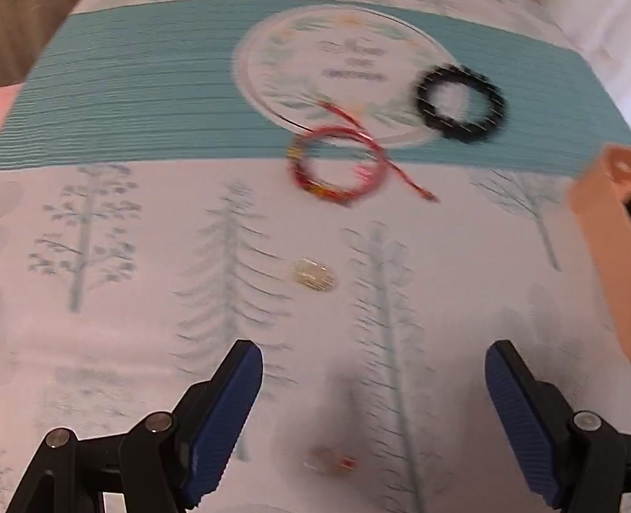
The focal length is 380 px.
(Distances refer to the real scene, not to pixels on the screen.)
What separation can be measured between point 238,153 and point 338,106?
0.286 ft

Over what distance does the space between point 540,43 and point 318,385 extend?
1.552 feet

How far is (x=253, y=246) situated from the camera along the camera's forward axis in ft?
0.73

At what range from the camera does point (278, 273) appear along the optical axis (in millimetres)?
216

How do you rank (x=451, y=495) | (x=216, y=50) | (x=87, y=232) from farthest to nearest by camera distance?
1. (x=216, y=50)
2. (x=87, y=232)
3. (x=451, y=495)

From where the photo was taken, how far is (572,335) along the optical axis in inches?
8.26

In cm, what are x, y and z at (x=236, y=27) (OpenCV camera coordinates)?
(-8.3, -21.5, 31.2)

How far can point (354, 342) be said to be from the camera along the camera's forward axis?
20.3 cm

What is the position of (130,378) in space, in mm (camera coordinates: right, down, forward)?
(-103, 67, 184)

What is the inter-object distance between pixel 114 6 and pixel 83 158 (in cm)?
24.0

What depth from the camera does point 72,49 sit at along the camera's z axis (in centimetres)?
29.3

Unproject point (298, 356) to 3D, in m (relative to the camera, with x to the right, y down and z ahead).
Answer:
(-0.010, 0.053, 0.197)

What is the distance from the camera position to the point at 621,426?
0.596ft

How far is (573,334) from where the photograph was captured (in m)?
0.21

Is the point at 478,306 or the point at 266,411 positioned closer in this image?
the point at 266,411

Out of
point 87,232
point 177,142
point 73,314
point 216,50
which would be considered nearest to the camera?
point 73,314

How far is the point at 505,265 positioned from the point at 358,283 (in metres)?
0.10

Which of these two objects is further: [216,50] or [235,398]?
[216,50]

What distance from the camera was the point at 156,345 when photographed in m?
0.19

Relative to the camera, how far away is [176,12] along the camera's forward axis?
1.057 feet

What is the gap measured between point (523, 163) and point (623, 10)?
0.47 meters

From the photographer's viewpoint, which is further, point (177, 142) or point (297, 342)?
point (177, 142)

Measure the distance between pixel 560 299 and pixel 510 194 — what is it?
0.09 metres
